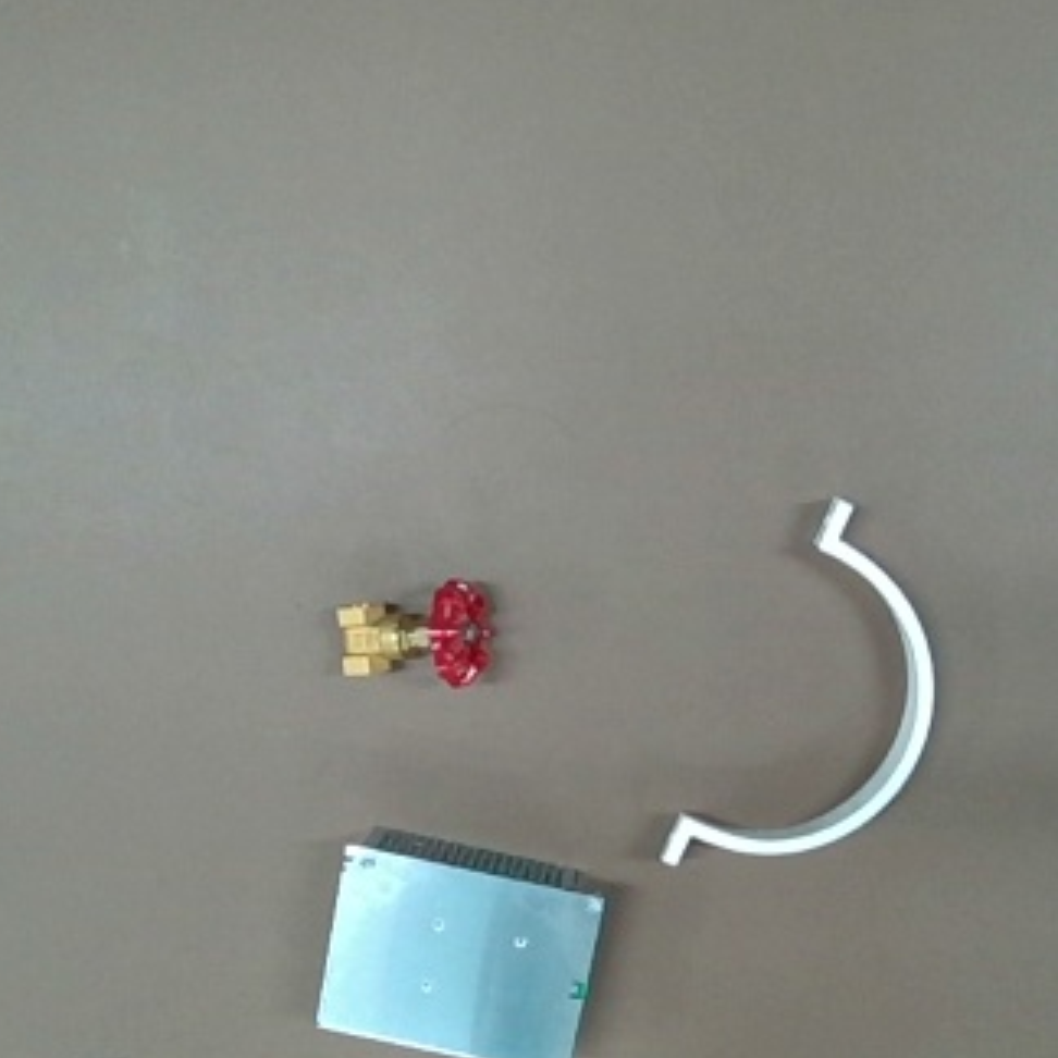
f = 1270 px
Which way would a fan aimed from the red valve at the white curved clip push the air, left or right as seen by the camera?
Options: right | left
right
Which side edge, left or right, could the white curved clip reach only after the longer sideways trip?
Options: left | right
left
Plotting raw top-origin pixel (x, y) centers on a standard y-up chart, which point sits nearer the chart's top, the white curved clip or the red valve?
Options: the white curved clip | the red valve
the white curved clip
